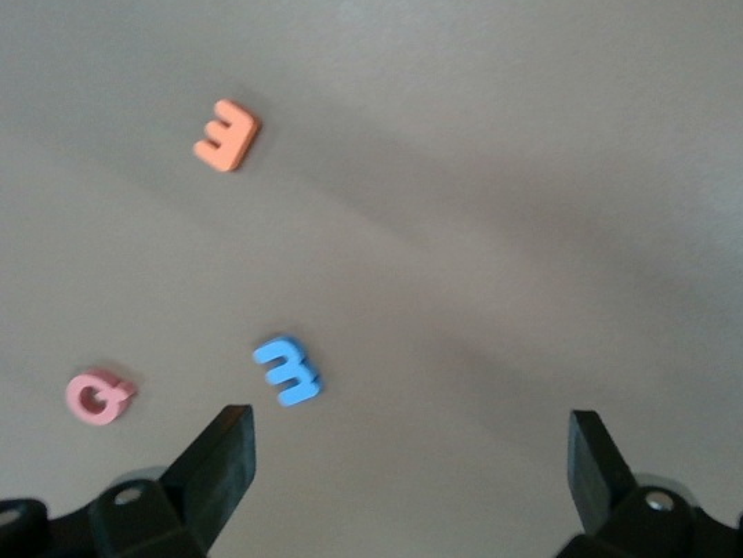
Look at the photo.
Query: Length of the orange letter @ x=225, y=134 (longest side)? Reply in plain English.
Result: It measures roughly 34 mm.
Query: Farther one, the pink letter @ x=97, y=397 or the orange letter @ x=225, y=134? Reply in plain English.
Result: The pink letter is farther.
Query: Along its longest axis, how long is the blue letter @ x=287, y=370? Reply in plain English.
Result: 37 mm or so.
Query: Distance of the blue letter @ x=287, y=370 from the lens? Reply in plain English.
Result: The blue letter @ x=287, y=370 sits about 288 mm away.
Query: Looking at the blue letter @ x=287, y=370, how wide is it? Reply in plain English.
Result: Approximately 26 mm.
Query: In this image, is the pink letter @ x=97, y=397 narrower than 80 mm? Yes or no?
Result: yes
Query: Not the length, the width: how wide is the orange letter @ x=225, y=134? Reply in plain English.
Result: 23 mm wide.
